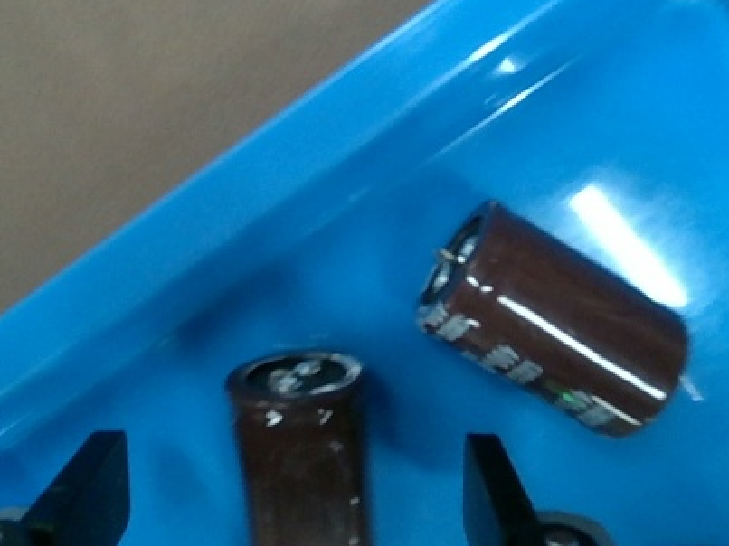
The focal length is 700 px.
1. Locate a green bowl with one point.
no green bowl in view
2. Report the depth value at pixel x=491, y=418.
0.165m
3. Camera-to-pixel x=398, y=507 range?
0.170m
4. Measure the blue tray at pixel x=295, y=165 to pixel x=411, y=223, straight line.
0.039m
